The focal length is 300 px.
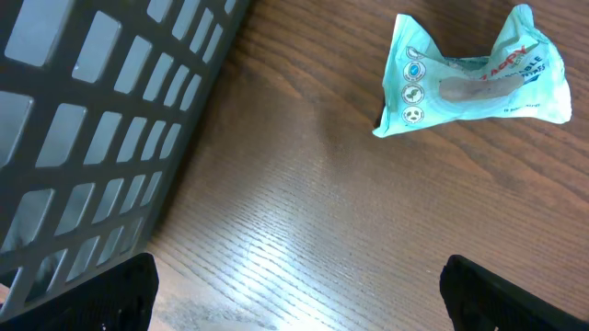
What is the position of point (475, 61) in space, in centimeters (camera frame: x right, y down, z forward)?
(12.7, -7.7, 21.5)

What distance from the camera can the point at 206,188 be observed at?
0.833ft

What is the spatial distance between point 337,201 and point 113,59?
17.5 centimetres

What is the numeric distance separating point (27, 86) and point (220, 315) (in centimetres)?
22.3

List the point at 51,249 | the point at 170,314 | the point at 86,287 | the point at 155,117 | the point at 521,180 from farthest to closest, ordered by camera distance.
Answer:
the point at 170,314
the point at 521,180
the point at 155,117
the point at 51,249
the point at 86,287

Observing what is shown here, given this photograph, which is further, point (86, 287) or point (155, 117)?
point (155, 117)

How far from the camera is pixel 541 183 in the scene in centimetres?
22.1

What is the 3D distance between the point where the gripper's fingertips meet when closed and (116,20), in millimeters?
116

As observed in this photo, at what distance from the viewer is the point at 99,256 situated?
7.14 inches

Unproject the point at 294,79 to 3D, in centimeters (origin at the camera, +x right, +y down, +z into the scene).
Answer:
(-0.5, -7.1, 24.3)

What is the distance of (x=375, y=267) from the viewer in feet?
0.777

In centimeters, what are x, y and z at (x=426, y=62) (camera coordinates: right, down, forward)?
(8.1, -6.7, 18.9)

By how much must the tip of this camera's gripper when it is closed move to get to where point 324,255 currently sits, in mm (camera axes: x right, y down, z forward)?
(21, 38, 147)

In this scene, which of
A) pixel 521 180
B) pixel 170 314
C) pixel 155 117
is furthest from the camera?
pixel 170 314

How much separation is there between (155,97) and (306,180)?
0.416ft

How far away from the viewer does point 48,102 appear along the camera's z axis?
0.101 meters

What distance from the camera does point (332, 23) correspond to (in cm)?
23.9

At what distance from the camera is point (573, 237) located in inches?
8.60

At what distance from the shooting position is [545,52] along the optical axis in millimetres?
176

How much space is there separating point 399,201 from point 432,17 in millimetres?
145

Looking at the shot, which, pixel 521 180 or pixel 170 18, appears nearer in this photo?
pixel 170 18

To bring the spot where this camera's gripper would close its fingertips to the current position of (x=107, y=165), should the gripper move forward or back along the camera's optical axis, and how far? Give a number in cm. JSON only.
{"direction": "forward", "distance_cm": 5.2}

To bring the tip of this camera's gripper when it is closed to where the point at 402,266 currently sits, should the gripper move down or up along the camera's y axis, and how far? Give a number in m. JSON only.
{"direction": "down", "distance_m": 0.044}

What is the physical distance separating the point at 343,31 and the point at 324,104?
0.196 feet

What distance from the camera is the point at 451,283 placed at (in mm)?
90

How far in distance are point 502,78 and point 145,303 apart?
22.1 cm

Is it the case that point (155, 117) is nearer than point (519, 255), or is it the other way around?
point (155, 117)
